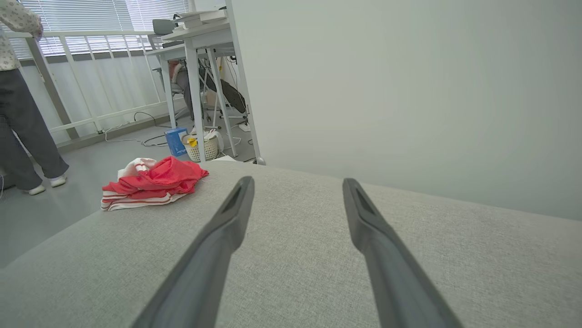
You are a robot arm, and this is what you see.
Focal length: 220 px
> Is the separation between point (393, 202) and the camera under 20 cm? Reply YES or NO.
NO
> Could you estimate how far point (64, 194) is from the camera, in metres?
Around 1.283 m
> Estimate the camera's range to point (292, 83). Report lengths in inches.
Around 25.0 in
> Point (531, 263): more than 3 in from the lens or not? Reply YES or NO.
YES
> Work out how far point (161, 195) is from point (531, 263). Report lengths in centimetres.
Around 50.5 cm
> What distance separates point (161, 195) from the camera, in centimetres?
Around 38.4 cm
